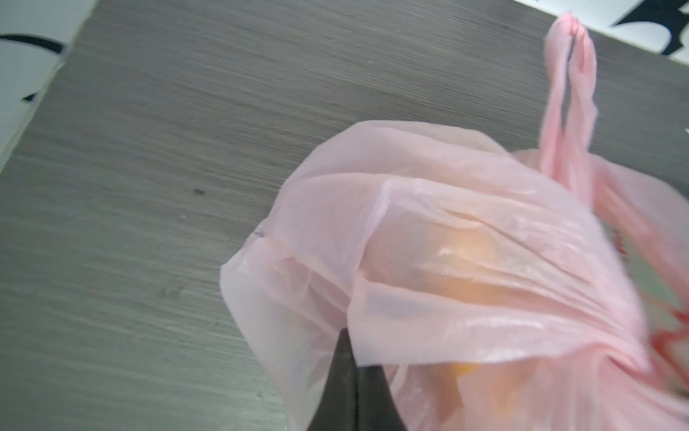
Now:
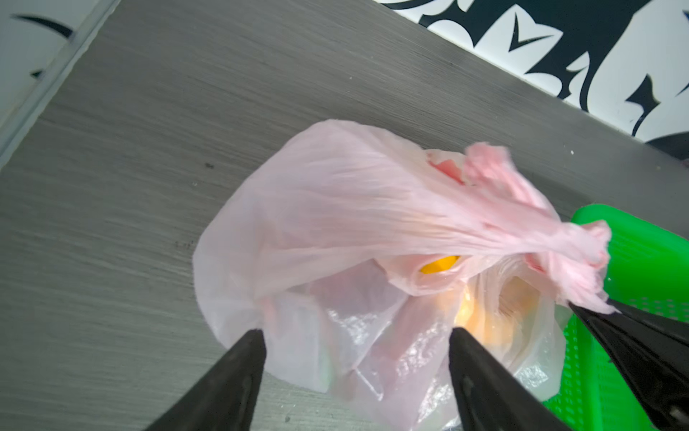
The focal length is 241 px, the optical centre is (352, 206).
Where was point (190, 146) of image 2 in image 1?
[177, 170]
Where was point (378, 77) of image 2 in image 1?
[406, 55]
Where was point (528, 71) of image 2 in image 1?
[616, 22]
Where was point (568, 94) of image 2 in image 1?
[679, 47]
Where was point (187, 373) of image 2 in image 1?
out of view
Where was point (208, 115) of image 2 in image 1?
[197, 129]
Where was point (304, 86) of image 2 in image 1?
[312, 80]
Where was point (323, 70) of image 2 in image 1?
[335, 55]
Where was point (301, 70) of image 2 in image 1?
[307, 60]
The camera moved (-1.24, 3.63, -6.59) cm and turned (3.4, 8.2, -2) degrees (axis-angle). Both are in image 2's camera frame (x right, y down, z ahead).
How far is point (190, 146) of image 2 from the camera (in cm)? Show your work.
In image 1: (177, 170)
Lens distortion: small
Without the rotation = (177, 170) rotated by (-3.4, -8.2, 2) degrees = (121, 173)
Disparity in x = 121 - 190 = -69 px
Pixels from centre = 121 - 352 = -231 px
Depth = (focal length · move right - pixels from centre · move ahead) / disparity = (241 · (-1.24) - (-231) · (-6.59)) / (-69) = (-298.84 - 1522.29) / (-69) = -1821.13 / (-69) = 26.4 cm
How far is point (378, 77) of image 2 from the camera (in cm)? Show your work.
In image 1: (406, 55)
Lens distortion: small, but non-square pixels can throw off triangulation
Estimated depth ≈ 36.4 cm
